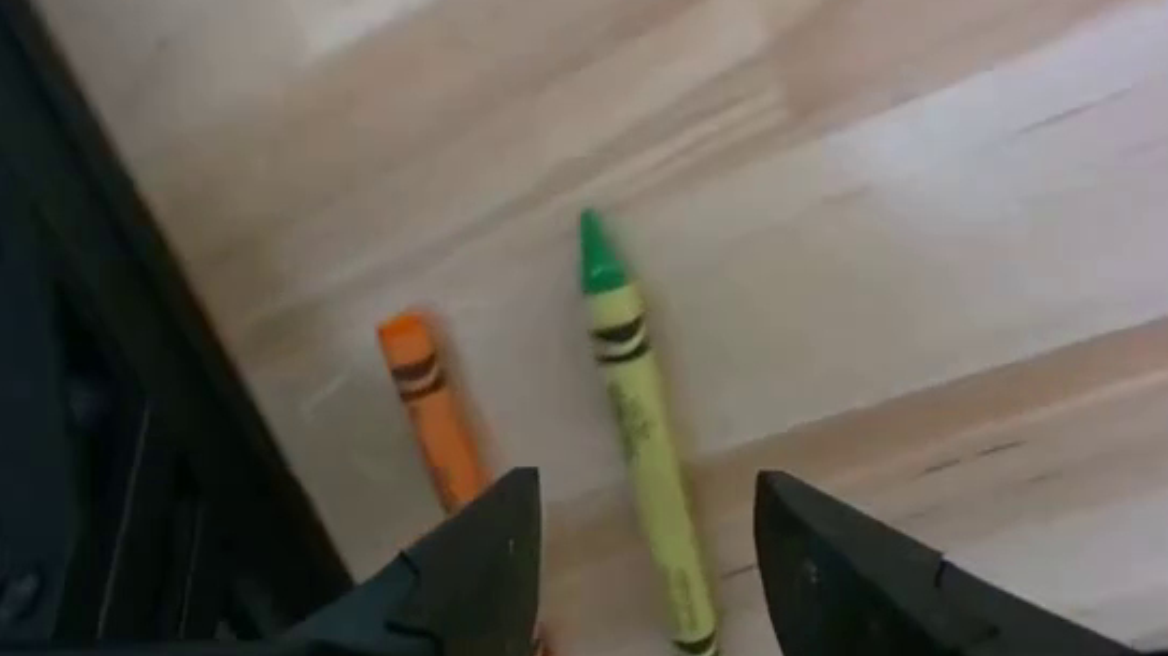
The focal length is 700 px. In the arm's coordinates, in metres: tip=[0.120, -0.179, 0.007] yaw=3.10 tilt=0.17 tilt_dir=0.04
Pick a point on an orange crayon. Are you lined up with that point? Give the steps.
Orange crayon: pixel (431, 403)
Spot straight below the gripper: (657, 461)
Error right in the picture ≈ -0.041 m
Error up in the picture ≈ 0.008 m
Picture right, in the arm's axes = (cos(yaw), sin(yaw)) = (cos(3.10), sin(3.10)) = (-0.999, 0.042)
Picture up, in the arm's axes = (-sin(yaw), cos(yaw)) = (-0.042, -0.999)
Move = error right × picture right + error up × picture up = -0.041 × (-0.999, 0.042) + 0.008 × (-0.042, -0.999) = (0.041, -0.010) m
Goal = tip + move = (0.120, -0.179) + (0.041, -0.010) = (0.161, -0.189) m
Distance to move = √(0.041² + (-0.010)²) = 0.042 m
Lined up (within 0.02 m)? 0.042 ≥ 0.02, so no
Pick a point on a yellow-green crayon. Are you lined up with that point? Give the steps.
Yellow-green crayon: pixel (642, 448)
Spot straight below the gripper: (657, 461)
Error right in the picture ≈ -0.003 m
Error up in the picture ≈ 0.002 m
Picture right, in the arm's axes = (cos(yaw), sin(yaw)) = (cos(3.10), sin(3.10)) = (-0.999, 0.042)
Picture up, in the arm's axes = (-sin(yaw), cos(yaw)) = (-0.042, -0.999)
Move = error right × picture right + error up × picture up = -0.003 × (-0.999, 0.042) + 0.002 × (-0.042, -0.999) = (0.003, -0.002) m
Goal = tip + move = (0.120, -0.179) + (0.003, -0.002) = (0.123, -0.181) m
Distance to move = √(0.003² + (-0.002)²) = 0.004 m
Lined up (within 0.02 m)? 0.004 < 0.02, so yes
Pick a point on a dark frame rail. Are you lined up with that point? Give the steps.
Dark frame rail: pixel (44, 416)
Spot straight below the gripper: (657, 461)
Error right in the picture ≈ -0.094 m
Error up in the picture ≈ 0.014 m
Picture right, in the arm's axes = (cos(yaw), sin(yaw)) = (cos(3.10), sin(3.10)) = (-0.999, 0.042)
Picture up, in the arm's axes = (-sin(yaw), cos(yaw)) = (-0.042, -0.999)
Move = error right × picture right + error up × picture up = -0.094 × (-0.999, 0.042) + 0.014 × (-0.042, -0.999) = (0.093, -0.018) m
Goal = tip + move = (0.120, -0.179) + (0.093, -0.018) = (0.213, -0.197) m
Distance to move = √(0.093² + (-0.018)²) = 0.095 m
Lined up (within 0.02 m)? 0.095 ≥ 0.02, so no
